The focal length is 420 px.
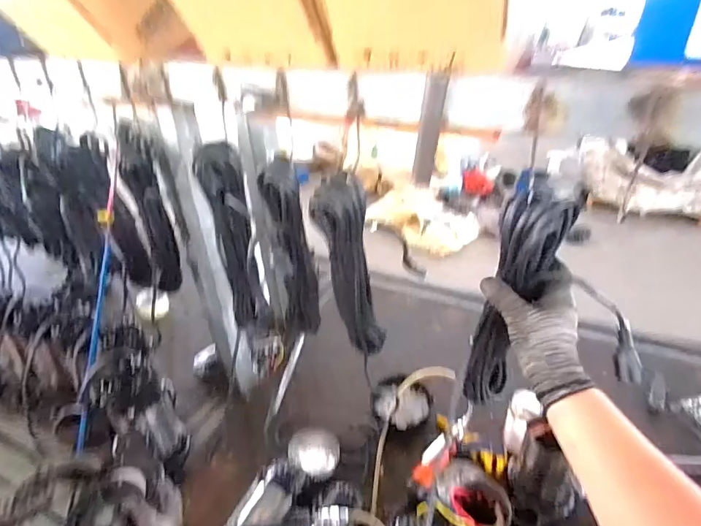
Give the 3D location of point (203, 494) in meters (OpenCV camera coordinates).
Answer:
(-0.297, 0.467, 0.843)

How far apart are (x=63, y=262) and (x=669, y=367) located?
1.54 metres

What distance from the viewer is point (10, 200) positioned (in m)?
0.99

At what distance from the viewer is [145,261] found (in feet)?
3.03

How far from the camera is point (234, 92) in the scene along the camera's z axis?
2.007 feet

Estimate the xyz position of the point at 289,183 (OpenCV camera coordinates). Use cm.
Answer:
(-8.4, -10.9, 57.5)

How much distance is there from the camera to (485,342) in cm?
57.9

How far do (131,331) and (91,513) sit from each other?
1.222 ft

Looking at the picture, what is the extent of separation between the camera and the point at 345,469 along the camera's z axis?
92.4 centimetres

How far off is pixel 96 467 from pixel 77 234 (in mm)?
485

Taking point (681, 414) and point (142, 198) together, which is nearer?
point (142, 198)

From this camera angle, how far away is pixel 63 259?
1.06m

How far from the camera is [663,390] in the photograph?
3.313 ft

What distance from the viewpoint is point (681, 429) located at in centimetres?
96.1

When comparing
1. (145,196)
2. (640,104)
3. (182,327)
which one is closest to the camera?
(640,104)

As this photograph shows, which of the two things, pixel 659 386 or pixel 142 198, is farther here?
pixel 659 386

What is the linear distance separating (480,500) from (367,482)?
241 mm

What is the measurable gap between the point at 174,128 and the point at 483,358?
2.030ft

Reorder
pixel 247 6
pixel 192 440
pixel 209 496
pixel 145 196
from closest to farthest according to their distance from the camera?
1. pixel 247 6
2. pixel 145 196
3. pixel 209 496
4. pixel 192 440

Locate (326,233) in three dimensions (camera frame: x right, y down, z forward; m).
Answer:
(-0.034, -0.042, 0.590)

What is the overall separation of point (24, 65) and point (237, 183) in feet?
1.78

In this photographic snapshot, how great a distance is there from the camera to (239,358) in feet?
3.37
